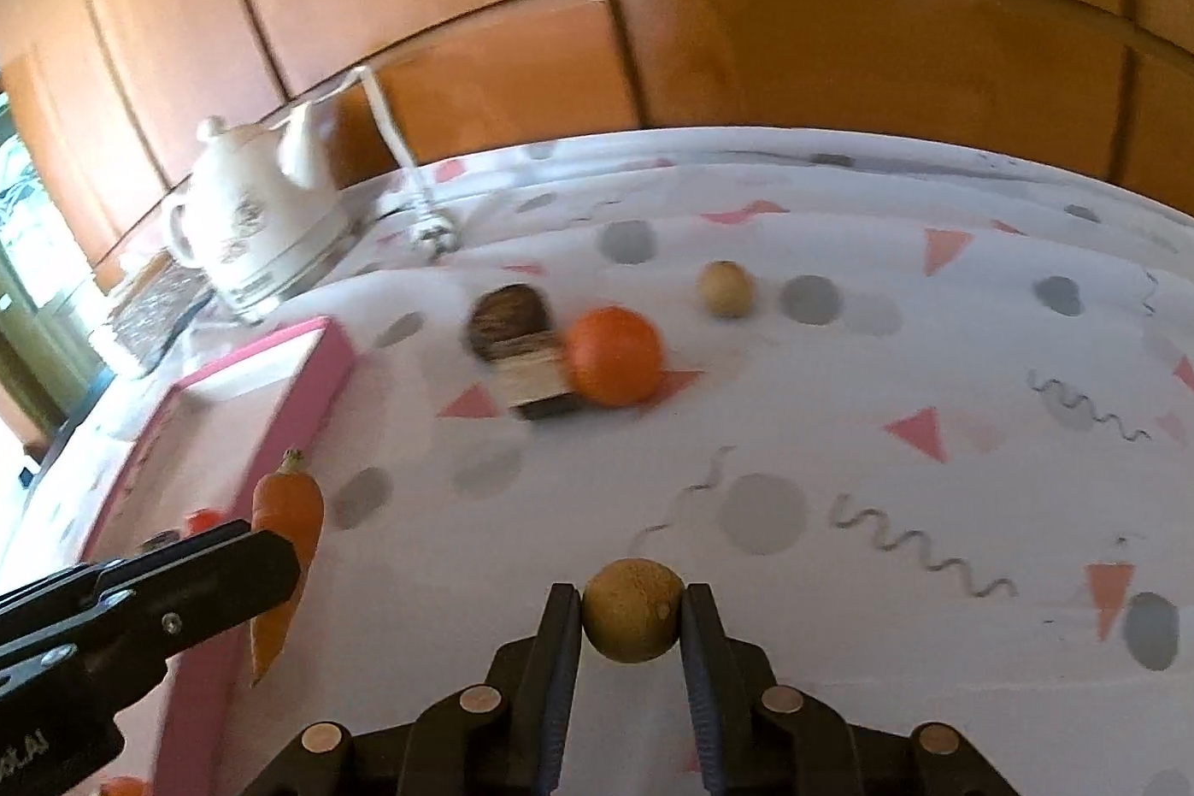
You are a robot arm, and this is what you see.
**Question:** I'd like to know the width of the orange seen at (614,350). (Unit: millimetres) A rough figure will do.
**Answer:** 35

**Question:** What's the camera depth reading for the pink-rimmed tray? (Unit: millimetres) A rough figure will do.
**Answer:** 266

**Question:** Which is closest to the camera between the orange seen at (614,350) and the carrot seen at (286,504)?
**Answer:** carrot

